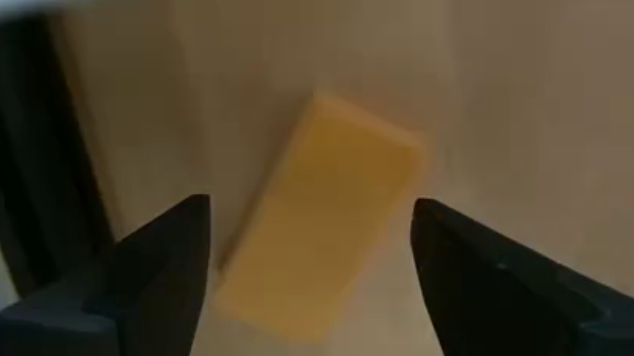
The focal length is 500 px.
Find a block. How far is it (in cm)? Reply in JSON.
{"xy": [344, 176], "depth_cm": 12.9}
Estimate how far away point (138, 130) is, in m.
0.142
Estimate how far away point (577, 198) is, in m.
0.137
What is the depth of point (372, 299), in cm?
15.1
